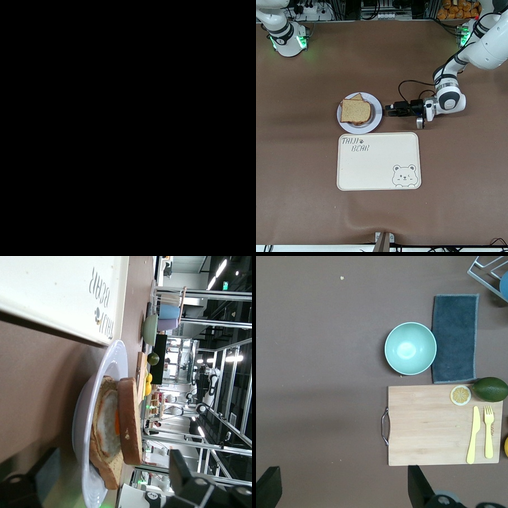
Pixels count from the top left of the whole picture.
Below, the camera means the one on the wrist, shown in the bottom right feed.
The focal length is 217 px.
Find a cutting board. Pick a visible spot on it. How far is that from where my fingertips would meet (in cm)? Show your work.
Where the fingertips would meet: at (345, 469), depth ≈ 16.4 cm
Cutting board: at (430, 423), depth ≈ 61.9 cm
Forward = object depth - fingertip depth = 61.9 - 16.4 = 45.5 cm
Right of the fingertips ≈ 21.6 cm
Down from the fingertips ≈ 3.5 cm
Total distance = sqrt(forward^2 + right^2 + down^2) = sqrt(45.5^2 + 21.6^2 + 3.5^2) = 50.5 cm
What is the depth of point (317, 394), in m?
0.62
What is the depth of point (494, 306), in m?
0.59
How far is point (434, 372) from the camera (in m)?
0.60
